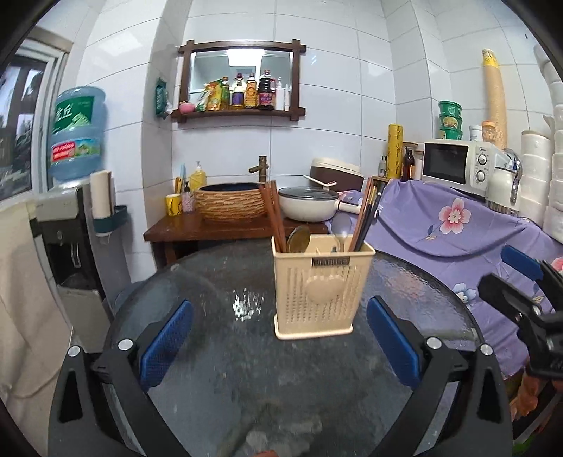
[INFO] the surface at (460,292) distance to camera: 54 cm.
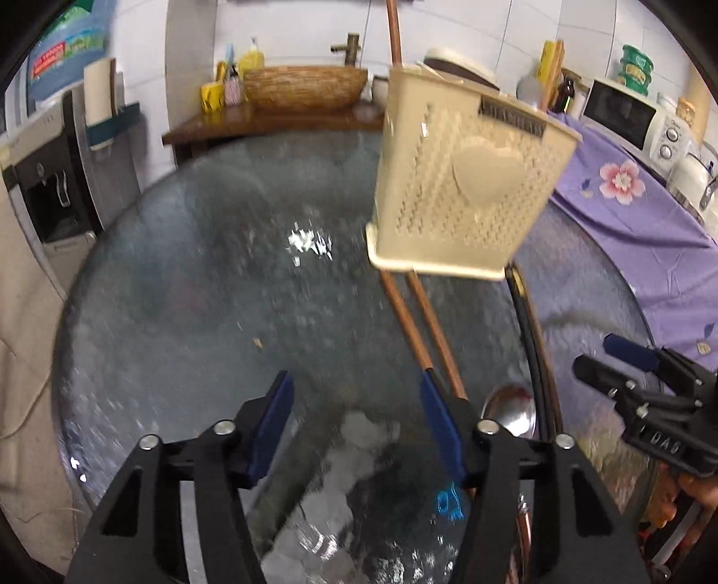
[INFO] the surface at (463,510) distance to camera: 11 cm.
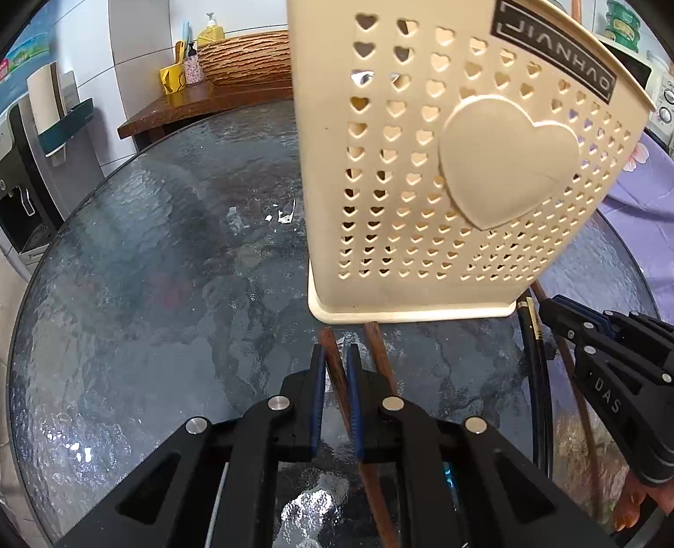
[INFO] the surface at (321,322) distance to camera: 14 cm.
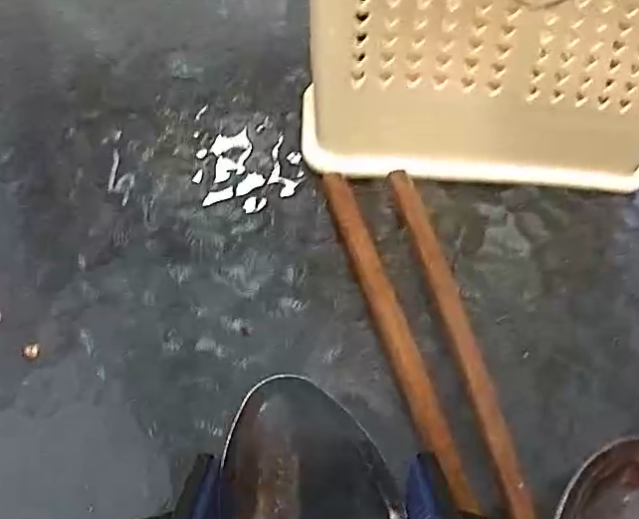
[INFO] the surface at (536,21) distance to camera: 17 cm.
